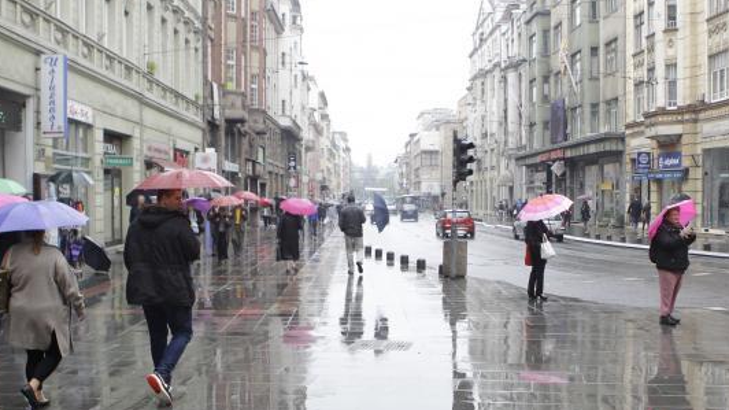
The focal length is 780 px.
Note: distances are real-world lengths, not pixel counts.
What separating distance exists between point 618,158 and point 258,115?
22783 mm

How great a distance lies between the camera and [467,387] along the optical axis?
23.7ft

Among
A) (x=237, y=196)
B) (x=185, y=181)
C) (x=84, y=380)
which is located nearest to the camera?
(x=84, y=380)

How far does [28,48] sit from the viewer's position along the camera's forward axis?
56.1 ft

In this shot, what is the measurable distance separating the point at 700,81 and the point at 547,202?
25.9 meters

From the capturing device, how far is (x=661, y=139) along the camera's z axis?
3756cm

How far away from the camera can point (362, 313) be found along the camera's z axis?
11933 millimetres

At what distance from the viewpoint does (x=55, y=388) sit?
7.21 metres

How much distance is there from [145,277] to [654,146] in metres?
37.0

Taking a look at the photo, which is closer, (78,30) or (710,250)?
(78,30)

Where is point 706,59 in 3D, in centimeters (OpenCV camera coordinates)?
(1521, -646, 3474)

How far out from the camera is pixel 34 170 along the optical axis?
58.1 feet

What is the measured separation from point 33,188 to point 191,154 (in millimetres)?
17666

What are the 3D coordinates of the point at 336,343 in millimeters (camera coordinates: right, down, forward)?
(-339, 1669, 9417)

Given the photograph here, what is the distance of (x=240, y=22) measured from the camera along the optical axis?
46.7m

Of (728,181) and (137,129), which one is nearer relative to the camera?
(137,129)

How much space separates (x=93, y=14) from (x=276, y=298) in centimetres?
1260

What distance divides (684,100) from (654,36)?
4.41 metres

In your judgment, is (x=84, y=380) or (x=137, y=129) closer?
(x=84, y=380)

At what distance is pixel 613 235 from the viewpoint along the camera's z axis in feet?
127

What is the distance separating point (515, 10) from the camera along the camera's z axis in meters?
74.7

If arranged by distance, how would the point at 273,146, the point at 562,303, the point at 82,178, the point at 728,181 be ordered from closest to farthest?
the point at 562,303 < the point at 82,178 < the point at 728,181 < the point at 273,146

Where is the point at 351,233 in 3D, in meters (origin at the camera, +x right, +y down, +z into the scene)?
(-0.31, 0.67, 18.30)
